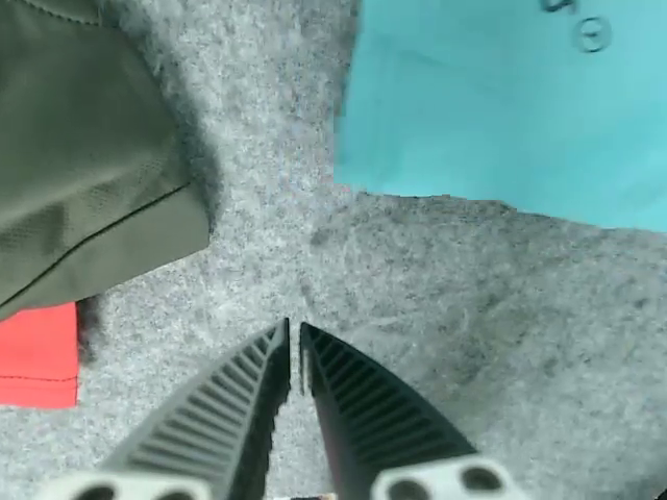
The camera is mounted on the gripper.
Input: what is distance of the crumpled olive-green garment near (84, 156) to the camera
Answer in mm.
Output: 140 millimetres
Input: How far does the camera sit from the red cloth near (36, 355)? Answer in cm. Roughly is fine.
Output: 18 centimetres
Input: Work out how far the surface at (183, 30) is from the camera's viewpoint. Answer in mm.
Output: 154 millimetres
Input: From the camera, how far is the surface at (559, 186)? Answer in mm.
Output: 179 millimetres
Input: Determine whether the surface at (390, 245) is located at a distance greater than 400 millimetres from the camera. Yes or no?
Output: no
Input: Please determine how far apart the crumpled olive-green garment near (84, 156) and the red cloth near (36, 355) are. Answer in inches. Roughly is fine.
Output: 4 inches
